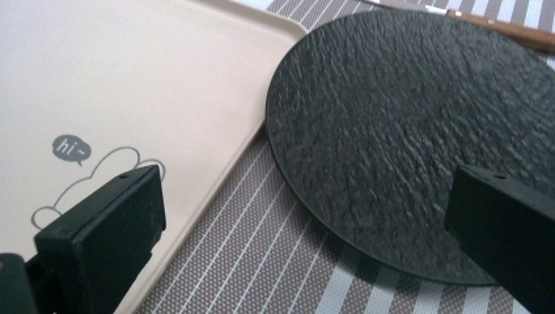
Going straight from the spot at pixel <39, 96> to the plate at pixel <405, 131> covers 28 centimetres.
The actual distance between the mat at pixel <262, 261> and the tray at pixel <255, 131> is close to 8 centimetres.
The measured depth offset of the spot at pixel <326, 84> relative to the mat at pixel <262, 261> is 4 centimetres.
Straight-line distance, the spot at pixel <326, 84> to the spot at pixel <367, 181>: 8 centimetres.
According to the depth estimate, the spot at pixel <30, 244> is 17 centimetres from the camera.
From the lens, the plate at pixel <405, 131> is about 19 centimetres away.
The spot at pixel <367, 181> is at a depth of 17 centimetres.
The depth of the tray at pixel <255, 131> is 19 centimetres.
